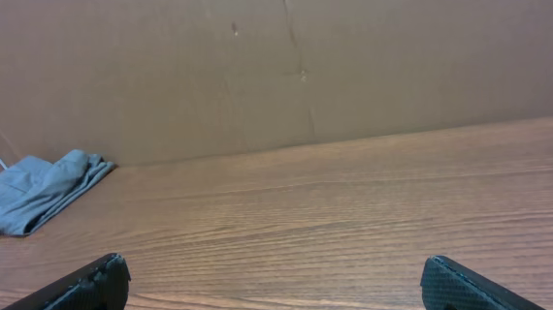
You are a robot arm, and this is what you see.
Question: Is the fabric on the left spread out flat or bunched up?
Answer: It is bunched up and loosely folded rather than spread out flat.

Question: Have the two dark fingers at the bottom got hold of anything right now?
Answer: No, nothing is visible between them, and they are spread wide apart.

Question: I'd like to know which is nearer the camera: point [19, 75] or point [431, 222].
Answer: Point [431, 222].

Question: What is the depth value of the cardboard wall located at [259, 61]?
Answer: Around 59.2 cm.

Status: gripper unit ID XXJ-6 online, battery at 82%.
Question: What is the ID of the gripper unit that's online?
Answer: The gripper unit's ID is XXJ-6.

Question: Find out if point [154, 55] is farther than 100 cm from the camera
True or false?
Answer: False.

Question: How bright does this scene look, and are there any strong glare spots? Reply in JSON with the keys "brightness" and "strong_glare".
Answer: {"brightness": "moderate", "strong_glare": false}

